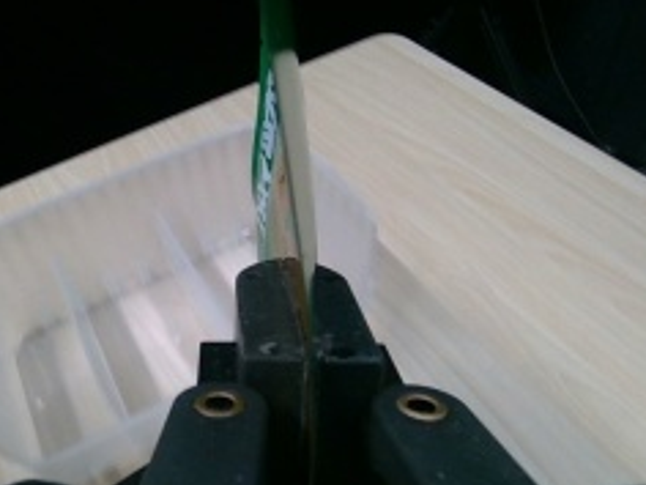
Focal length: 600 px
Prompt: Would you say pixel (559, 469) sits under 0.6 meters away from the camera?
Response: Yes.

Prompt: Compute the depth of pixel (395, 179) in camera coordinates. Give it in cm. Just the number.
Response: 50.0

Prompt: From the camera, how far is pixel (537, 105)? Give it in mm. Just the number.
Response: 1569

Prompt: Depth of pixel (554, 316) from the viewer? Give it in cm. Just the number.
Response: 40.3

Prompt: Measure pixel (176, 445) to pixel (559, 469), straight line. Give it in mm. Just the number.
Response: 320

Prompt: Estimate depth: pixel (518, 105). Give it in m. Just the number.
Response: 0.564

